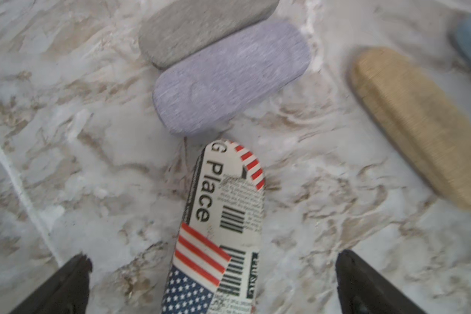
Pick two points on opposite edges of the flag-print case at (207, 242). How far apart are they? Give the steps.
Physical span ≈ 5.8 cm
Opposite edges: (178, 237), (258, 253)
Apparent span = sqrt((258 - 178)^2 + (253 - 237)^2) = 82 px
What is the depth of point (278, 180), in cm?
22.6
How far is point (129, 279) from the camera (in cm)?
18.7
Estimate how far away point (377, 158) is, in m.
0.243
